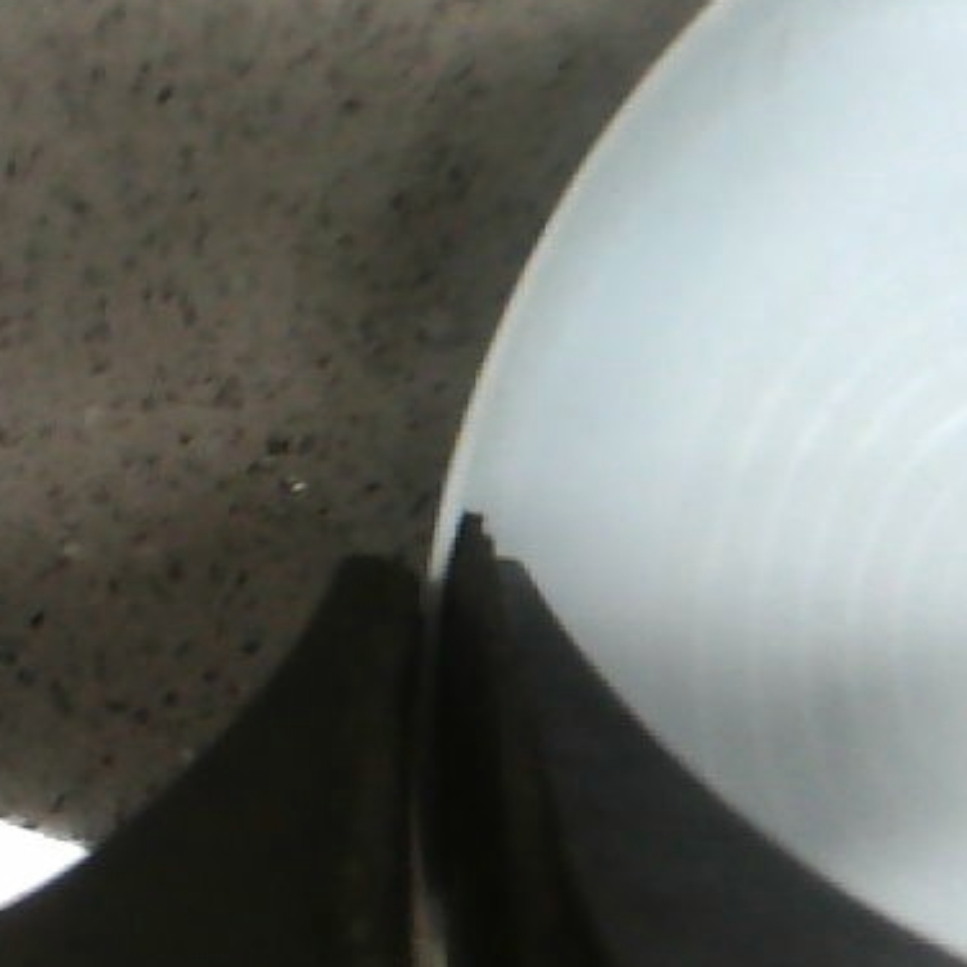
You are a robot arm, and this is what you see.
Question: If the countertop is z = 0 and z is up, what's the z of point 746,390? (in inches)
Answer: It's 0.6 inches up.

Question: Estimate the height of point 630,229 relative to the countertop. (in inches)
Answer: Its height is 0.8 inches.

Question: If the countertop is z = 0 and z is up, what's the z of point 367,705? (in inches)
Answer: It's 3.0 inches up.

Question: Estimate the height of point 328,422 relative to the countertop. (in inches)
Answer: Its height is 0.0 inches.

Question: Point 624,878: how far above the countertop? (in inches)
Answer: It's 3.9 inches up.

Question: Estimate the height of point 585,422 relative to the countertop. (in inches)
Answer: Its height is 0.8 inches.

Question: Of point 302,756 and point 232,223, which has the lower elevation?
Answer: It's point 232,223.

